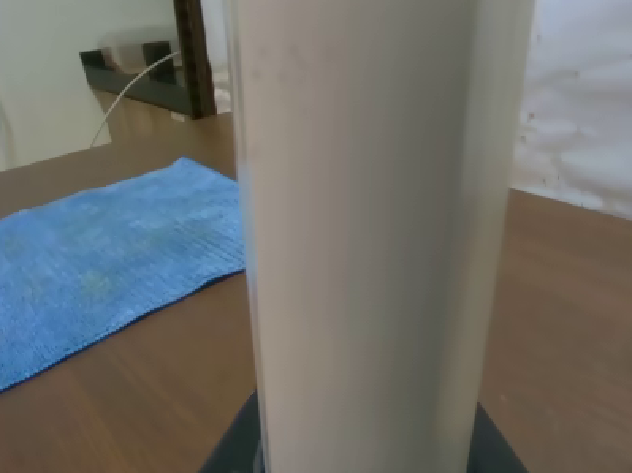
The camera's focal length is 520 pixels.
<question>From the camera's point of view, is the surface at (146, 19) or the blue cloth near (75, 274) farther away? Reply in plain English.</question>
<answer>I think the surface at (146, 19).</answer>
<question>Need to know the nearer one: the surface at (224, 445) or the surface at (540, 457). Reply in plain English.</question>
<answer>Looks like the surface at (224, 445).</answer>
<question>is the surface at (67, 378) closer than 20 cm to the camera
Answer yes or no.</question>
<answer>No.</answer>
<question>The surface at (521, 204): more than 90 cm from the lens or not? Answer yes or no.</question>
<answer>No.</answer>
<question>Can you tell how far the surface at (564, 413) is from the camera? In centimeters, please. Round it. Reply in plain English.</question>
<answer>About 27 cm from the camera.</answer>
<question>Please report the distance between the lens and the surface at (588, 427). In centimeters, please. Round it. Reply in plain English.</question>
<answer>That's 26 cm.</answer>
